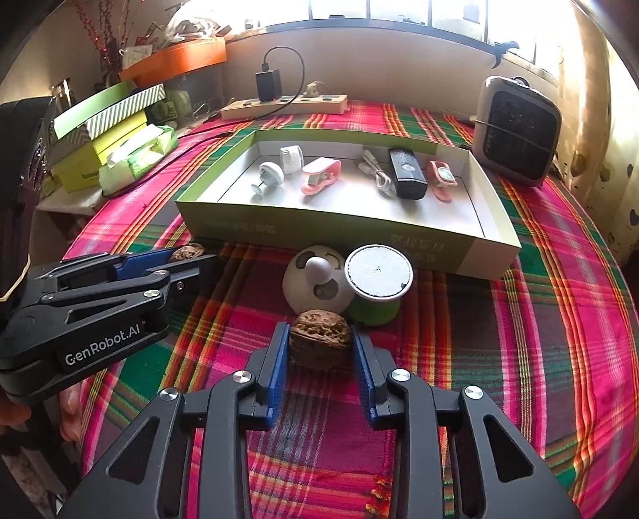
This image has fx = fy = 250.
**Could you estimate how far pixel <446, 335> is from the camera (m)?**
0.123 m

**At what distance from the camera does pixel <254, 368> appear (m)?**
0.085 m

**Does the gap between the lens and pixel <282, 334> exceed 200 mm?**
nope

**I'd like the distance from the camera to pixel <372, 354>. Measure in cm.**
9.1 cm

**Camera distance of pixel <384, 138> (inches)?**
8.7 in

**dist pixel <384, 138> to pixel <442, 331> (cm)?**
19.4 cm

